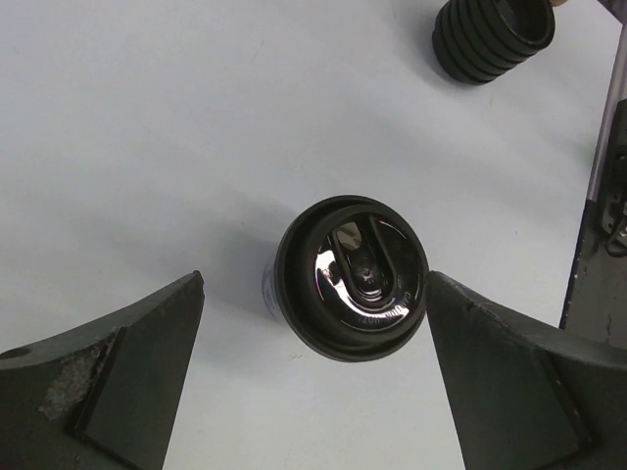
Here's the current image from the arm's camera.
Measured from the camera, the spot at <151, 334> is 10.4 centimeters away.
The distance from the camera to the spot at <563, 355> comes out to 7.0 centimeters.
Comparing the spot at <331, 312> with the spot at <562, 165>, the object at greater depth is the spot at <562, 165>.
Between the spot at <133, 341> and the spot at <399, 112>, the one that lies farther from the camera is the spot at <399, 112>.
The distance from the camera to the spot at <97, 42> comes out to 27.6 centimeters.
